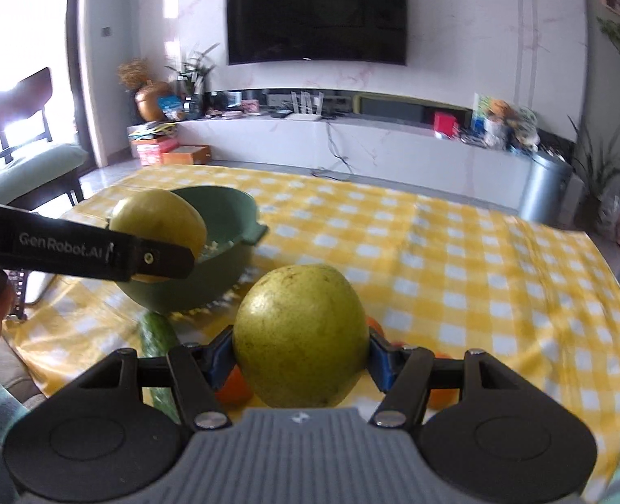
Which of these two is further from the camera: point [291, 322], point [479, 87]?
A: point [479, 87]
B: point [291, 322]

A: point [479, 87]

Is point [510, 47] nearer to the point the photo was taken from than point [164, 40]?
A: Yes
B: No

A: Yes

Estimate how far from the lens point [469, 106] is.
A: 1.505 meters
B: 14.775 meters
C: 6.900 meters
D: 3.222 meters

A: 1.505 meters

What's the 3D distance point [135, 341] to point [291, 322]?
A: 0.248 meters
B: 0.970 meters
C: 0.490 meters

A: 0.248 meters

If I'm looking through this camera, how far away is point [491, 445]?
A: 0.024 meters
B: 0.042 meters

B: 0.042 meters

